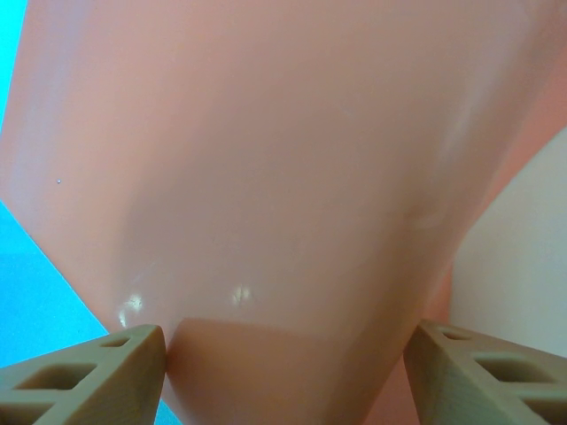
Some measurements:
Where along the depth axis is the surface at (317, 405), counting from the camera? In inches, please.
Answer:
Around 3.3 in
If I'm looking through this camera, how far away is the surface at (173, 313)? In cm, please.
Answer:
Around 10.2 cm
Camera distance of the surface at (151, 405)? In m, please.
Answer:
Around 0.085 m
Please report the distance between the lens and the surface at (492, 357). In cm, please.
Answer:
Around 7.1 cm
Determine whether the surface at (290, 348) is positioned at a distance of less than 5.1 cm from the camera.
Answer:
Nope
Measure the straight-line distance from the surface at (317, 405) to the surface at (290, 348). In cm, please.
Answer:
Around 1.5 cm
